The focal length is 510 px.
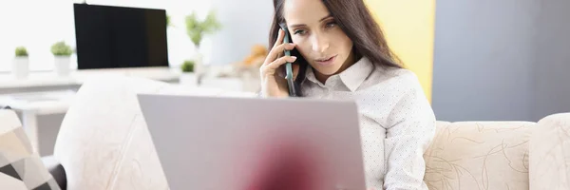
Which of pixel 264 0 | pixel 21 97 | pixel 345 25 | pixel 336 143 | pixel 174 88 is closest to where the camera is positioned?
pixel 336 143

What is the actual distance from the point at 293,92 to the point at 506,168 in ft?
1.68

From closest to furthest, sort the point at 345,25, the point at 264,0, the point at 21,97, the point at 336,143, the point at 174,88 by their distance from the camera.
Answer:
1. the point at 336,143
2. the point at 345,25
3. the point at 174,88
4. the point at 21,97
5. the point at 264,0

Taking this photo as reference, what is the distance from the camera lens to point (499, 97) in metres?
2.39

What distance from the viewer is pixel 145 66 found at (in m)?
3.30

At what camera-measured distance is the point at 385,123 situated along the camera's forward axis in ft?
3.62

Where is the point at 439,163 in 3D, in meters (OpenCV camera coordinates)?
(0.36, 0.16, 1.17)

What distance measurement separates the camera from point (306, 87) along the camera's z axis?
127cm

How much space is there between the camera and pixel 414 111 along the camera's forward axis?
1067mm

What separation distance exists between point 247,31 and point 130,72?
0.95 metres

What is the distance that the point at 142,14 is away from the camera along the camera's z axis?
3.24 m

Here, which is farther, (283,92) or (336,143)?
(283,92)

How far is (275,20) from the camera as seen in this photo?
1.24m

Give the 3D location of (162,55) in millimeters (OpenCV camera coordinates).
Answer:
(-823, -266, 3418)

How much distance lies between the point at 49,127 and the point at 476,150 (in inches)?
95.2

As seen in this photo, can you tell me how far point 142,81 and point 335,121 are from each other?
1104mm

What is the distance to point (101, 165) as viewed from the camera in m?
1.46

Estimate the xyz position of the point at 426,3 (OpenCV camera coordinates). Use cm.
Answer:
(72, -46, 257)

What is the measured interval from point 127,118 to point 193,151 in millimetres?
778

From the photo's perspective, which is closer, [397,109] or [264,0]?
[397,109]

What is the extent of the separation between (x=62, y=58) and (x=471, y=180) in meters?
2.58

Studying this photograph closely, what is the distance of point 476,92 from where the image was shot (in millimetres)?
2461

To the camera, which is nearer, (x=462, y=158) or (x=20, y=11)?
(x=462, y=158)
